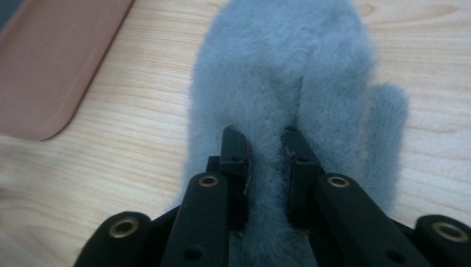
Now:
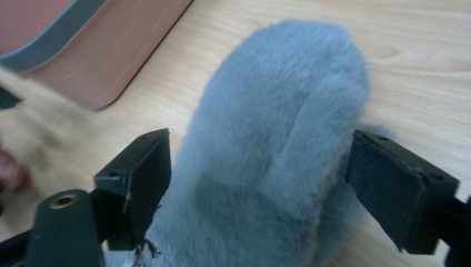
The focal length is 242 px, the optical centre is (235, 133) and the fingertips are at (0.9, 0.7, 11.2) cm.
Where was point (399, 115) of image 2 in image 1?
[397, 70]
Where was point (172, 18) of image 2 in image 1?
[118, 15]
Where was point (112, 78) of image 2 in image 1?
[58, 96]
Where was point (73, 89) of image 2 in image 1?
[8, 118]
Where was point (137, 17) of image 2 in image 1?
[75, 17]
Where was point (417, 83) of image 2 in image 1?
[403, 36]
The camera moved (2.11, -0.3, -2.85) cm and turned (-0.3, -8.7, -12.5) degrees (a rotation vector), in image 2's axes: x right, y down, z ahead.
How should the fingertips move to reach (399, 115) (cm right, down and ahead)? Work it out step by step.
Same point in image 1: (397, 70)
Lens distortion: small
With the camera's turn undone = (397, 70) rotated by (0.3, 8.7, 12.5) degrees = (469, 106)
Disparity in x = 469 - 399 = 70 px
Pixels from centre = 469 - 235 = 234 px
Depth = (focal length * move right - pixels from centre * move ahead) / disparity = (242 * 2.11 - 234 * (-2.85)) / 70 = (510.62 - (-666.9)) / 70 = 1177.52 / 70 = 16.8 cm
Right of the camera ≈ 11.5 cm
Down from the camera ≈ -1.3 cm
Offset = (right, down, depth) - fingertips = (11.5, -1.3, 16.8) - (0.9, 0.7, 11.2) = (10.6, -2.0, 5.6) cm
If I closed now, would that point be between the fingertips? no
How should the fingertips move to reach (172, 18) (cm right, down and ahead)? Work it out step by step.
Same point in image 1: (118, 15)
Lens distortion: small
With the camera's turn undone = (118, 15) rotated by (0.3, 8.7, 12.5) degrees = (186, 2)
Disparity in y = 2 - 18 = -16 px
Pixels from centre = 2 - 133 = -131 px
Depth = (focal length * move down - pixels from centre * move ahead) / disparity = (242 * (-0.3) - (-131) * (-2.85)) / (-16) = (-72.6 - 373.35) / (-16) = -445.95 / (-16) = 27.9 cm
Right of the camera = (x - centre x) * depth / focal length = (172 - 235) * 27.9 / 242 = -7.3 cm
Down from the camera = (y - centre y) * depth / focal length = (18 - 133) * 27.9 / 242 = -13.3 cm
Offset = (right, down, depth) - fingertips = (-7.3, -13.3, 27.9) - (0.9, 0.7, 11.2) = (-8.2, -14.0, 16.7) cm
If I closed now, would that point be between the fingertips? no
